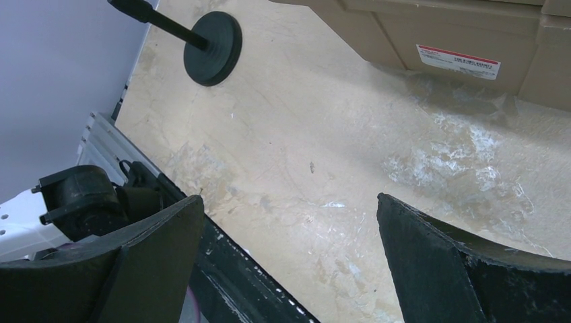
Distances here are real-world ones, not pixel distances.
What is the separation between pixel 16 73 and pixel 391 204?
653mm

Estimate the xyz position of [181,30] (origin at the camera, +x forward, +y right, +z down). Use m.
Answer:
(0.382, -0.144, -0.178)

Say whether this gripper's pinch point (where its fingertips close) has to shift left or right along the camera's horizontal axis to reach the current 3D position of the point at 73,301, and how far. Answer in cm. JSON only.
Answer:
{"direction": "left", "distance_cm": 4.4}

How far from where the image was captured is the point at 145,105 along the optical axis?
527 mm

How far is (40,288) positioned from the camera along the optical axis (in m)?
0.053

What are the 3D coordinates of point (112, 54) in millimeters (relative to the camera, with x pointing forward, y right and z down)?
(578, -358, -223)

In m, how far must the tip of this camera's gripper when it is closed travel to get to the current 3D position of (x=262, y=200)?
0.225

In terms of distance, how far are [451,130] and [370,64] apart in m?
0.107

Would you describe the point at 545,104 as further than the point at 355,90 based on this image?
No

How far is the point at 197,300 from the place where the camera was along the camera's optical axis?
40.7 centimetres

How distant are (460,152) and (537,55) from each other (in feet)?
0.387

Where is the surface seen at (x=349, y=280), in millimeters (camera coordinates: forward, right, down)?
(303, 60, 120)

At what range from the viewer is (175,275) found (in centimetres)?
11.4

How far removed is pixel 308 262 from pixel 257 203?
0.098 m

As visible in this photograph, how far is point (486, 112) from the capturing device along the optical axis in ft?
0.821

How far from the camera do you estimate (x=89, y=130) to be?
619 millimetres

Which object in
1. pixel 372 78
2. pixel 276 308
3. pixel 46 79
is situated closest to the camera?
pixel 372 78

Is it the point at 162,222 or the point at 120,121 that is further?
the point at 120,121

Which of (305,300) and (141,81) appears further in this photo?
(141,81)

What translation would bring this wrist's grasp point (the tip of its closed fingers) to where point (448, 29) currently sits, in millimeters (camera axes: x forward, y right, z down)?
(14, 90, -103)

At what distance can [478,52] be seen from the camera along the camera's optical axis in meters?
0.179

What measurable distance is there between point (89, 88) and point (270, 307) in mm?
554

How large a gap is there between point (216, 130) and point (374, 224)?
25.6 centimetres

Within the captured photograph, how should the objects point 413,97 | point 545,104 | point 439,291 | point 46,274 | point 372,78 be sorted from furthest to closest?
1. point 372,78
2. point 413,97
3. point 545,104
4. point 439,291
5. point 46,274

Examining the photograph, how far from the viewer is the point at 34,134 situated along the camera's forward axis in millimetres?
554

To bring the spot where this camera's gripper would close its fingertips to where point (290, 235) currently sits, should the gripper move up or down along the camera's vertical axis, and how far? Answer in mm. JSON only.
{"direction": "down", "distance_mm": 56}

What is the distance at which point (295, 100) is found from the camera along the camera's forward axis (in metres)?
0.356
